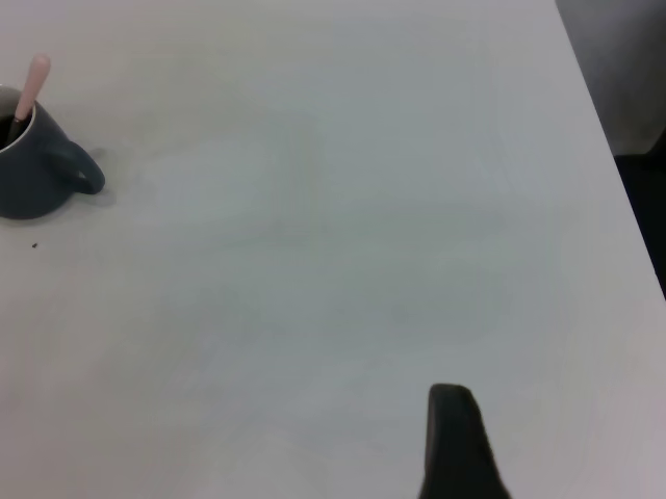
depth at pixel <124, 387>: 48.3cm
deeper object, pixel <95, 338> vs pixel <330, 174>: pixel <330, 174>
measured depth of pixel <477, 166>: 58.3cm
